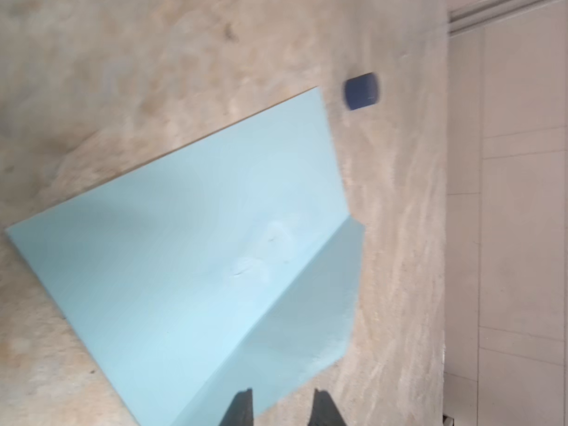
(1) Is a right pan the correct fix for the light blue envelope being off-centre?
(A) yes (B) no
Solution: (B)
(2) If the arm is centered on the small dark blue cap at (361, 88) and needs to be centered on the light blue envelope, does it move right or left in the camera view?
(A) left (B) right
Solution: (A)
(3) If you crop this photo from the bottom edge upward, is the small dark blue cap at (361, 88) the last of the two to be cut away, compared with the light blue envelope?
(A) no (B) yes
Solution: (B)
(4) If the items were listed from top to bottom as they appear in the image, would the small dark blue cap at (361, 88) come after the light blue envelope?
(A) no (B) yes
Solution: (A)
